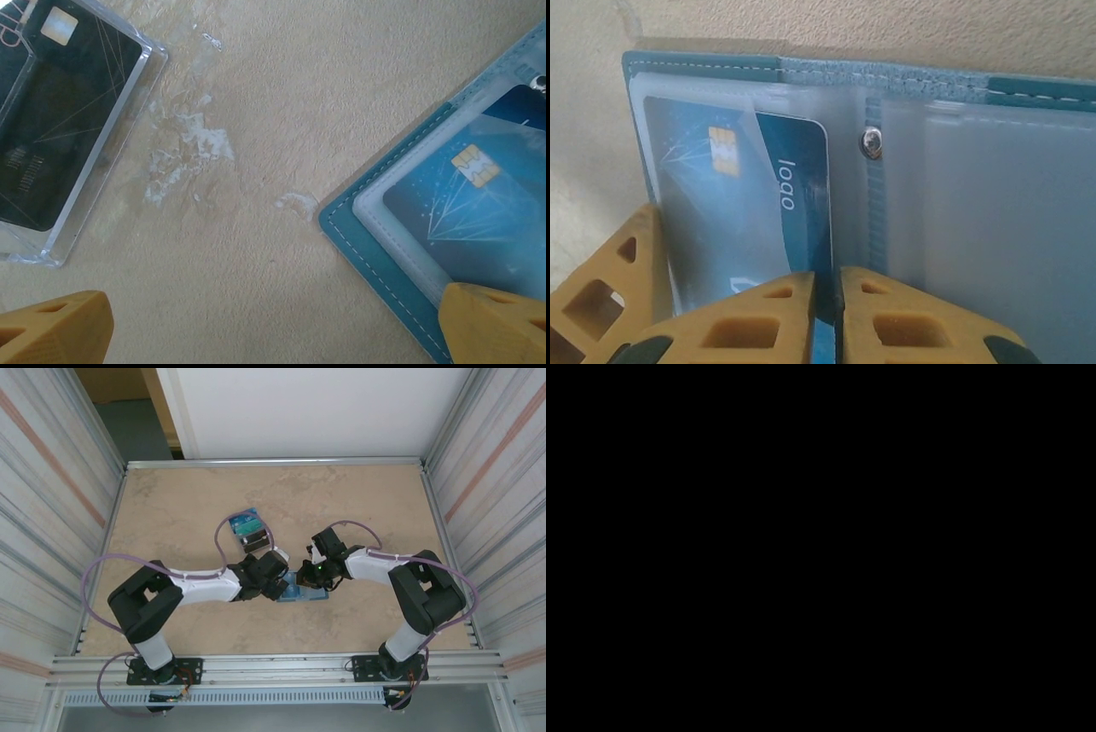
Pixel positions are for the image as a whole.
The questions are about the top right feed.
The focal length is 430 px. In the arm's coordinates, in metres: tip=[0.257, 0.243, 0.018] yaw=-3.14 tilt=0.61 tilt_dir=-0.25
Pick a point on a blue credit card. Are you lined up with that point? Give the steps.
Blue credit card: at (790, 191)
Going straight down, the gripper lands at: (828, 287)
Error right in the image ≈ -0.008 m
Error up in the image ≈ 0.022 m
Image right, in the arm's axes = (cos(yaw), sin(yaw)) = (cos(-3.14), sin(-3.14)) = (-1.000, -0.002)
Image up, in the arm's axes = (-sin(yaw), cos(yaw)) = (0.002, -1.000)
Move = error right · image right + error up · image up = -0.008 · (-1.000, -0.002) + 0.022 · (0.002, -1.000) = (0.008, -0.022) m
Target = tip + move = (0.257, 0.243) + (0.008, -0.022) = (0.265, 0.221) m
Distance to move = √(0.008² + (-0.022)²) = 0.023 m
Lined up (within 0.02 m)? 0.023 ≥ 0.02, so no
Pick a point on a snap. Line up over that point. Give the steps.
Snap: at (870, 140)
Going straight down, the gripper lands at: (828, 287)
Error right in the image ≈ 0.009 m
Error up in the image ≈ 0.036 m
Image right, in the arm's axes = (cos(yaw), sin(yaw)) = (cos(-3.14), sin(-3.14)) = (-1.000, -0.002)
Image up, in the arm's axes = (-sin(yaw), cos(yaw)) = (0.002, -1.000)
Move = error right · image right + error up · image up = 0.009 · (-1.000, -0.002) + 0.036 · (0.002, -1.000) = (-0.009, -0.036) m
Target = tip + move = (0.257, 0.243) + (-0.009, -0.036) = (0.248, 0.207) m
Distance to move = √((-0.009)² + (-0.036)²) = 0.037 m
Already lined up (within 0.02 m)? 0.037 ≥ 0.02, so no
